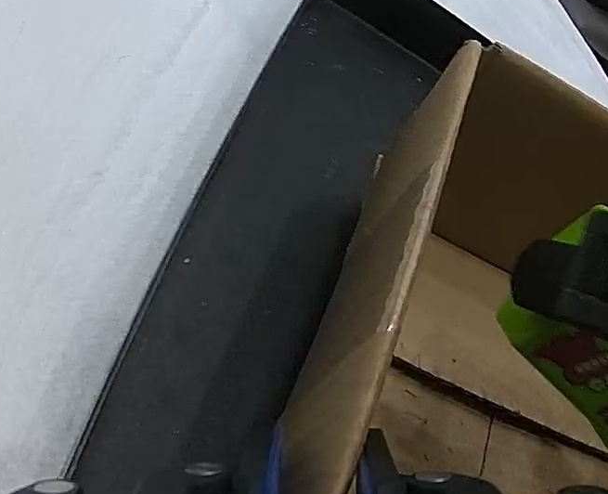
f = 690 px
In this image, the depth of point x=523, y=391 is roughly 23.6 cm.
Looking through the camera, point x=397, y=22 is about 33.5 cm away.
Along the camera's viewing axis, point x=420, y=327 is 23.6 cm out.
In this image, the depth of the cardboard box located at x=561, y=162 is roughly 22.5 cm.
